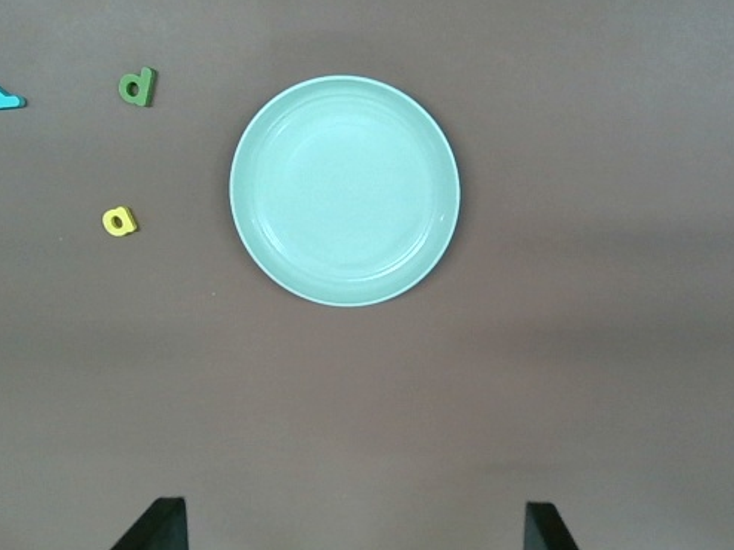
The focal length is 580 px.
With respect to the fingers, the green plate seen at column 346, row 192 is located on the left.
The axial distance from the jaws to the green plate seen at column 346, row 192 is 36.9 centimetres.
